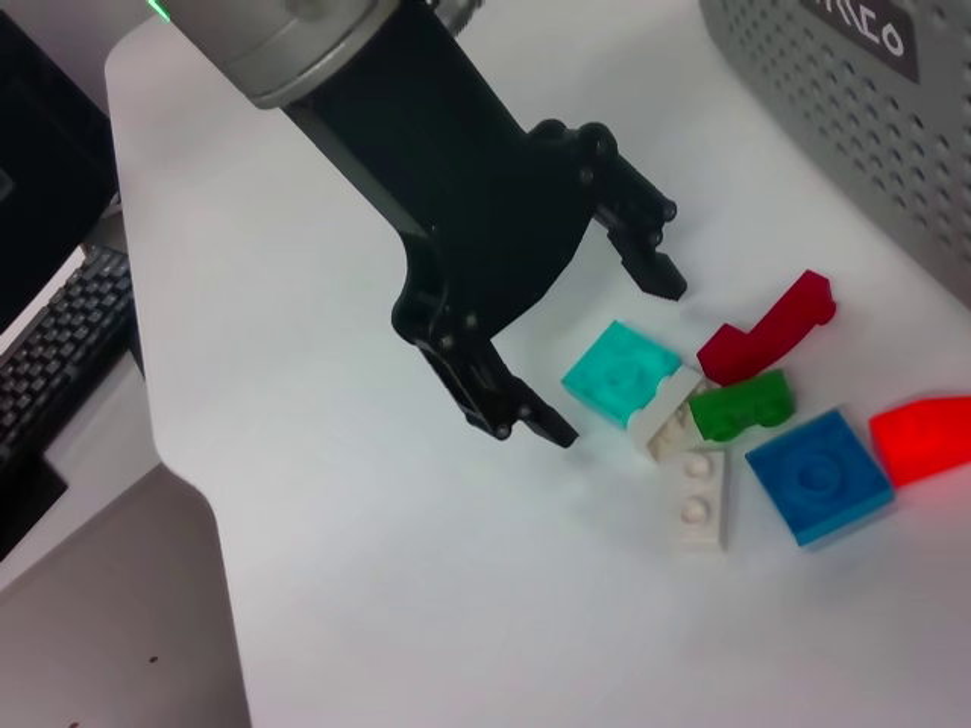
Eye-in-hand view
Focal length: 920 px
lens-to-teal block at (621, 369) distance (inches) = 13
